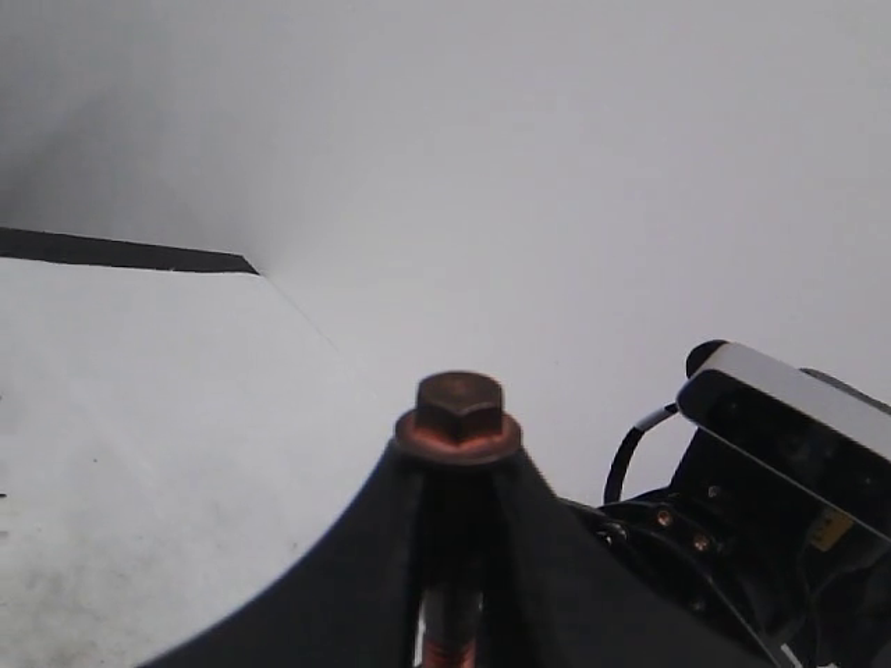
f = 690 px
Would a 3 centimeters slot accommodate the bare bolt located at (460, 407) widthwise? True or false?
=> true
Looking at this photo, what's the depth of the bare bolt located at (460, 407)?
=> 9.8 centimeters
